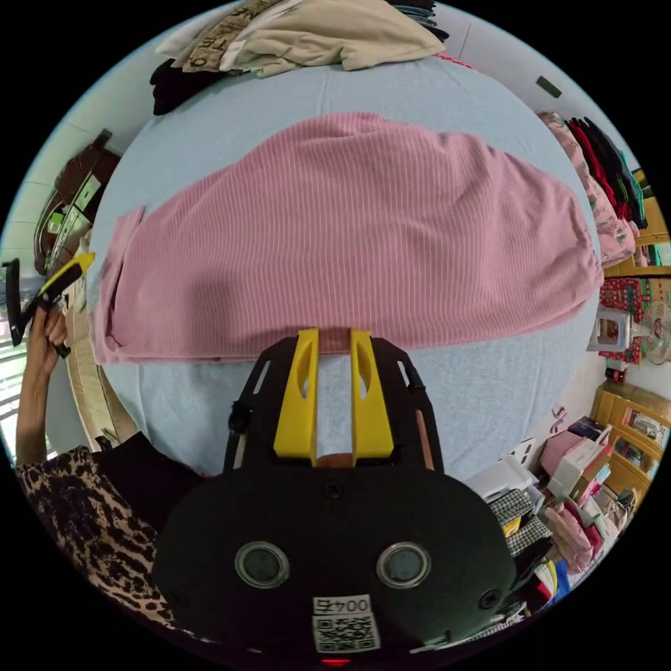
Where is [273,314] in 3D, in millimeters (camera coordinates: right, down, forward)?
(-62, -27, 188)

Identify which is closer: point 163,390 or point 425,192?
point 425,192

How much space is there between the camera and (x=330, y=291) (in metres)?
0.180

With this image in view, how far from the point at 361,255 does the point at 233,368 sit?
188 millimetres

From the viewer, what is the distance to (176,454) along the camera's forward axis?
9.49 inches

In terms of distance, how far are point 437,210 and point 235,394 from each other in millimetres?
302

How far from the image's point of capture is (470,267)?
0.524 ft

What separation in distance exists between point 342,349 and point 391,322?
54 mm

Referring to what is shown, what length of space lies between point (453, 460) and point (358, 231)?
304 millimetres

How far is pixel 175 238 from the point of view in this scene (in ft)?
0.576

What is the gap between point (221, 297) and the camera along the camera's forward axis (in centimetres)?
18.9

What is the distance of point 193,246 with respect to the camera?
17.9cm

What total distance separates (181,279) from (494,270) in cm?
36.5

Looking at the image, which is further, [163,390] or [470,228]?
[163,390]

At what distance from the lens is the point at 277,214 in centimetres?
16.9

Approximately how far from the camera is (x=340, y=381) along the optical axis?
0.673 feet

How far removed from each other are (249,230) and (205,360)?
0.160m

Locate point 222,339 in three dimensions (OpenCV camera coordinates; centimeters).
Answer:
(-12.7, -0.3, 19.7)

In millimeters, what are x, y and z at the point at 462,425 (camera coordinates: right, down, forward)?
(158, 104, 200)

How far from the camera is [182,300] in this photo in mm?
193
